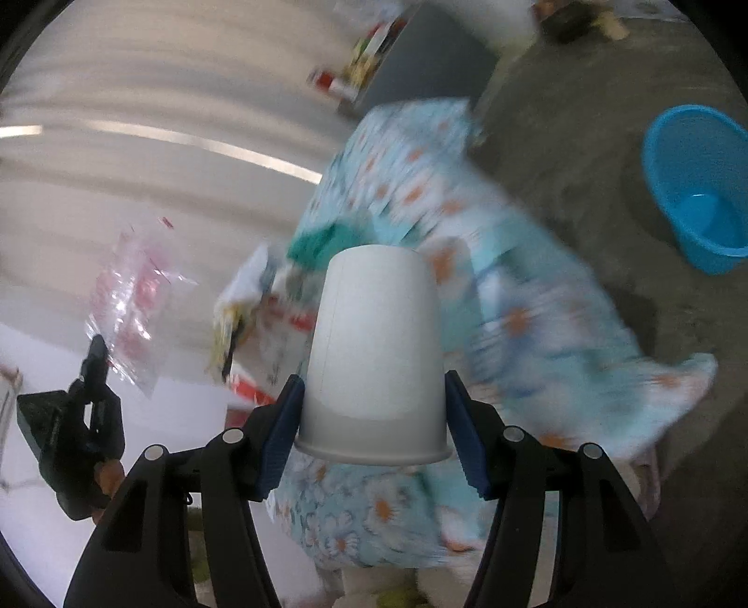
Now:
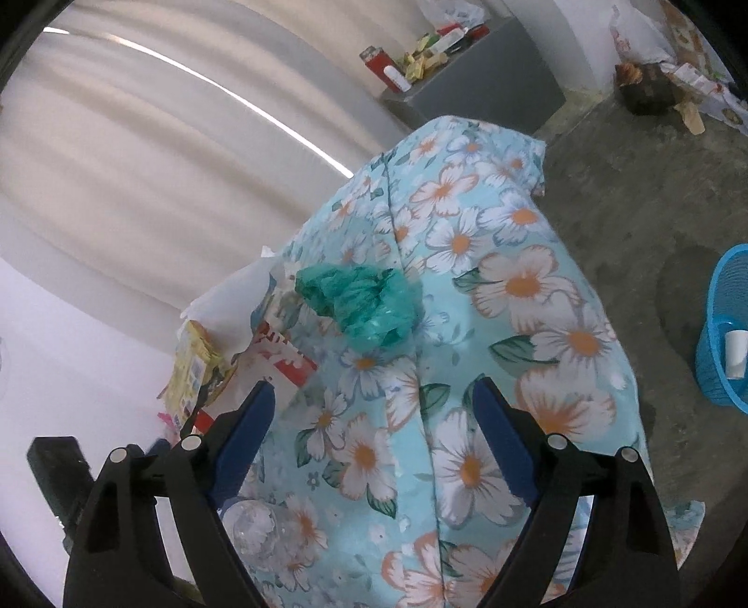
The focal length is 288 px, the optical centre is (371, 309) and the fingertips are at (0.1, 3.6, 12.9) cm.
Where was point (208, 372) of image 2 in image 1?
[235, 324]
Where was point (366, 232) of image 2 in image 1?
[330, 214]
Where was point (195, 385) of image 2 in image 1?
[227, 337]
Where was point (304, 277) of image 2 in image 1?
[290, 250]
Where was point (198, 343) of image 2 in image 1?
[227, 310]
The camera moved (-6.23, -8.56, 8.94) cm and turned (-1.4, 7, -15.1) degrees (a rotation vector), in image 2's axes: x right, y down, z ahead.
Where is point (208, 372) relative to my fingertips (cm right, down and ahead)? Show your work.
In image 1: (235, 324)
Lens distortion: too large to triangulate
Depth by eye ≈ 18.9 cm
Right of the camera ≈ -12.3 cm
Down from the camera ≈ 4.8 cm
Offset = (right, down, depth) - fingertips = (-12.3, 4.8, 18.9) - (0.1, 3.6, 12.9) = (-12.4, 1.2, 6.0) cm
Between the fingers? no
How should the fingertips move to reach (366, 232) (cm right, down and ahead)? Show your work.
In image 1: (330, 214)
Lens distortion: small
Corrected for the turn = (330, 214) rotated by (1.4, -7, 15.1) degrees = (321, 192)
Shift in x = 321 - 366 = -45 px
Pixels from centre = 321 - 371 = -50 px
Depth = (focal length * move right - pixels from centre * move ahead) / shift = (288 * (-6.23) - (-50) * 8.94) / (-45) = (-1794.24 - (-447)) / (-45) = -1347.24 / (-45) = 29.9 cm
Right of the camera ≈ -0.6 cm
Down from the camera ≈ -8.2 cm
Offset = (right, down, depth) - fingertips = (-0.6, -8.2, 29.9) - (0.1, 3.6, 12.9) = (-0.7, -11.8, 17.0) cm
Between the fingers? no
